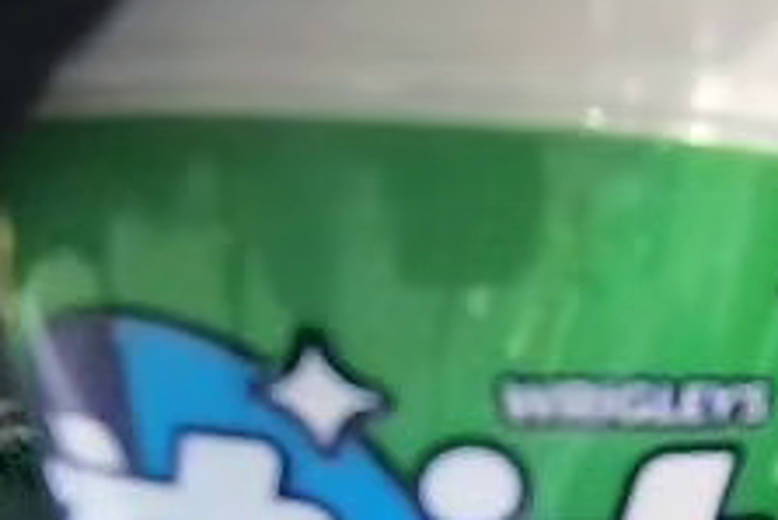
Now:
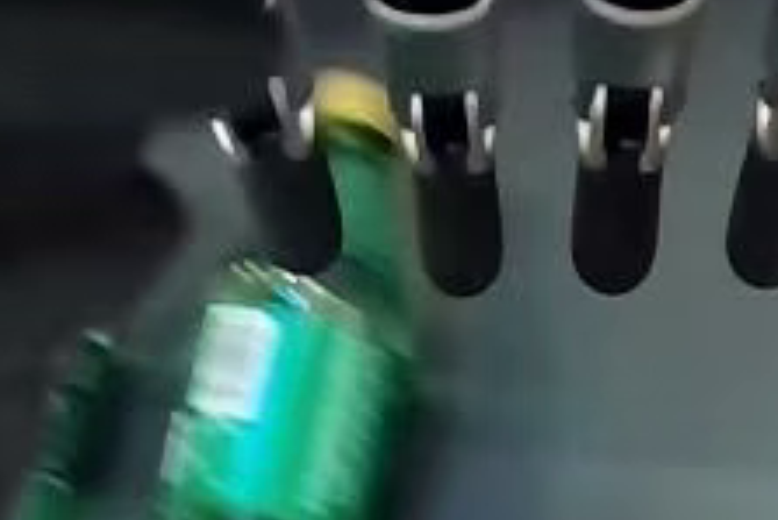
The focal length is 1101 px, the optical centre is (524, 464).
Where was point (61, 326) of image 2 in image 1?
on the gripper
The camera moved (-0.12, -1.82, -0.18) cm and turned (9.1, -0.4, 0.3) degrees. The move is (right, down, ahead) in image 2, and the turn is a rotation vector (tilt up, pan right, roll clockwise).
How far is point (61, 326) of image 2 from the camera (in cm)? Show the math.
Match in image 1: it moves with the camera, so can't triangulate
Depth by eye ≈ 6.6 cm
